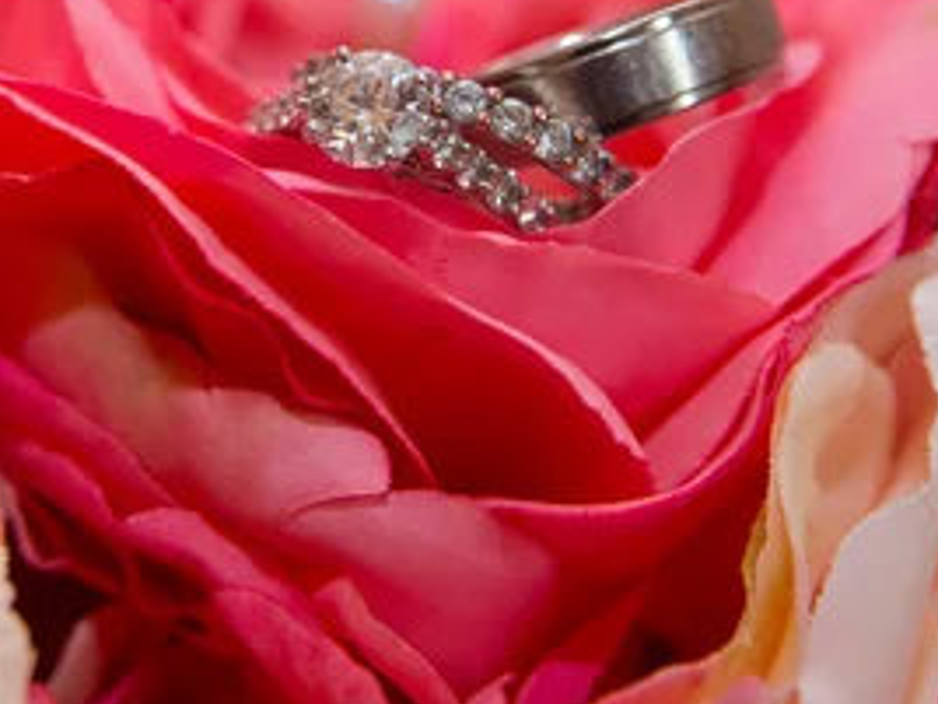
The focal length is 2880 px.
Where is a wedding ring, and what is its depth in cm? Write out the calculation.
Position in the image: (446, 134)
Edge pixels: (257, 106), (624, 187)
Apparent span = √((624 - 257)² + (187 - 106)²) = 376 px
Physical span ≈ 2.1 cm
Distance = focal length × physical span / apparent span = 2880 × 2.1 / 376 = 16.1 cm
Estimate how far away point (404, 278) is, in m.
0.15
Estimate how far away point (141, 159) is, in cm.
15.2
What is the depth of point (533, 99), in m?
0.17
